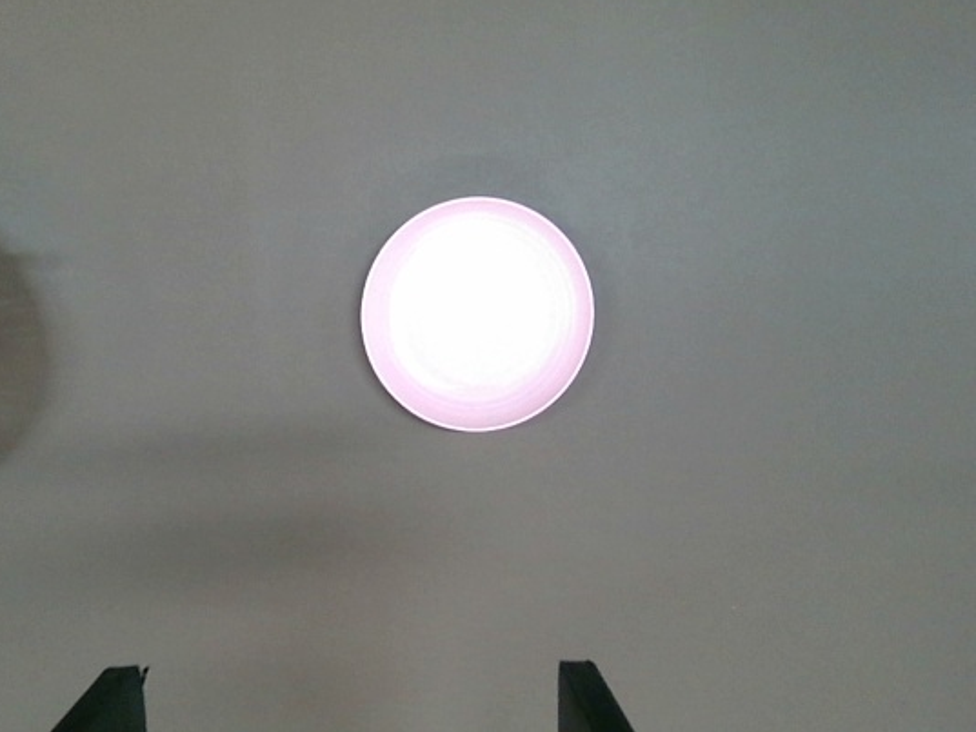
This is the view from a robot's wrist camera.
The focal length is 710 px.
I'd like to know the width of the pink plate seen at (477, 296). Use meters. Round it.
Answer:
0.20 m
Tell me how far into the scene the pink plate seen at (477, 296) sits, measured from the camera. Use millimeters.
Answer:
611 mm
